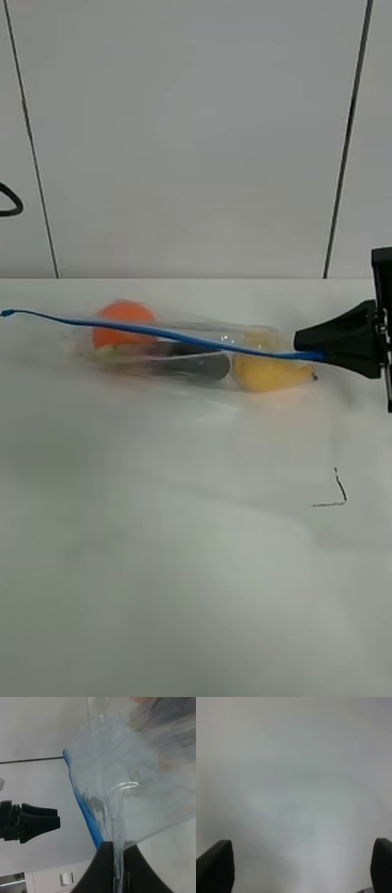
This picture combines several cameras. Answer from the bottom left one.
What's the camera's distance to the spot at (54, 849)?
Roughly 35.5 centimeters
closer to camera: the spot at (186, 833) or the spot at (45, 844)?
The spot at (186, 833)
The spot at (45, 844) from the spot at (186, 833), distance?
Roughly 22.5 centimeters
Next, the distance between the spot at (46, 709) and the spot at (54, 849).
Roughly 24.3 centimeters
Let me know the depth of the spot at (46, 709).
Roughly 36.1 centimeters
